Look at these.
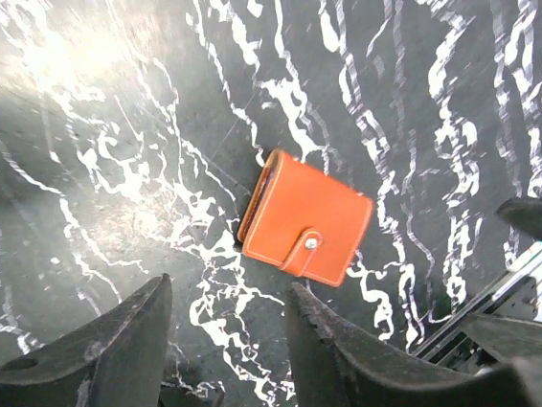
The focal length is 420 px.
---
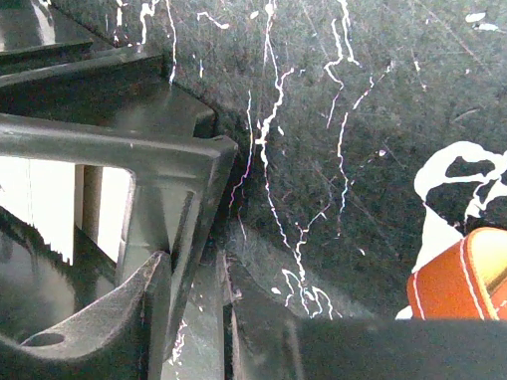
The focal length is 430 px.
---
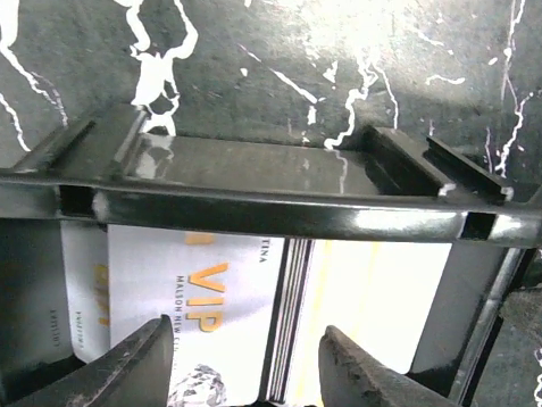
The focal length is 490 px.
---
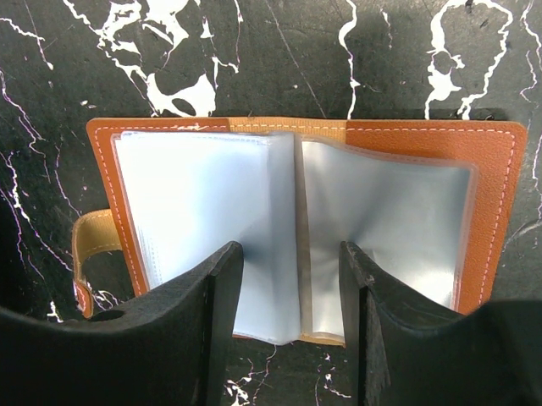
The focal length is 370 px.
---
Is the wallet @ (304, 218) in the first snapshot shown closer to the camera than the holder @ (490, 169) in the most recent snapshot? no
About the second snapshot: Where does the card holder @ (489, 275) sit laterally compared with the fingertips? right 76 millimetres
